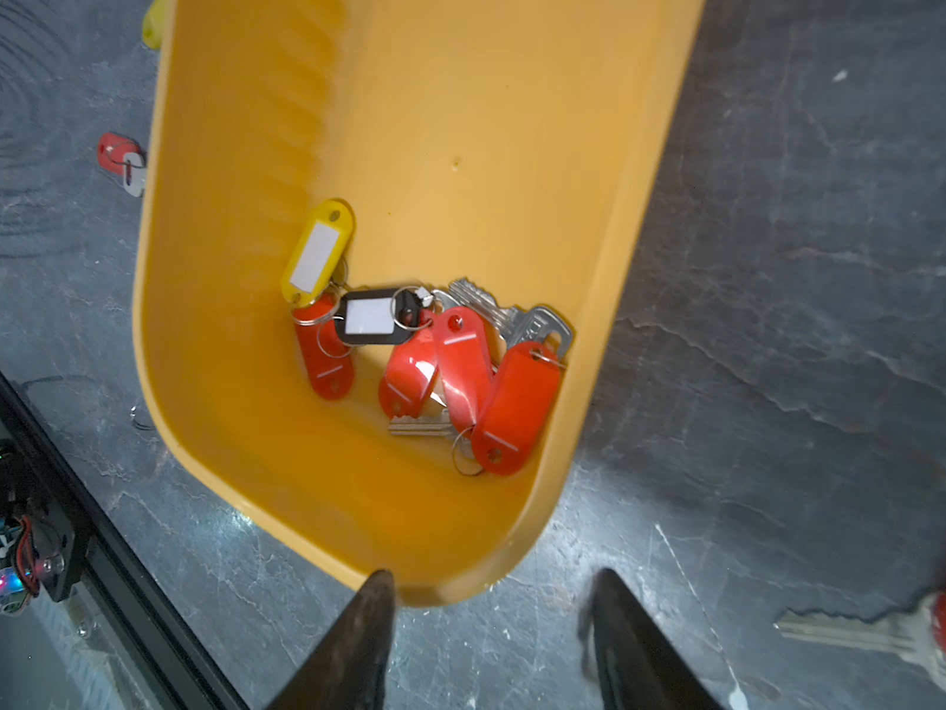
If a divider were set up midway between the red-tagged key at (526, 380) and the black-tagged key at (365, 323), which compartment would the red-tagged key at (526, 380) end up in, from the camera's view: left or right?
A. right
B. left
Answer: A. right
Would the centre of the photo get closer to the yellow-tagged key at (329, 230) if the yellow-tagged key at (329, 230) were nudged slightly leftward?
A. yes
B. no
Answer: B. no
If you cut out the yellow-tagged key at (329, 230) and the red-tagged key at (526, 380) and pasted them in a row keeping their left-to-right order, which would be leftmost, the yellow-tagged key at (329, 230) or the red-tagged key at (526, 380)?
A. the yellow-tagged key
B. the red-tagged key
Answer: A. the yellow-tagged key
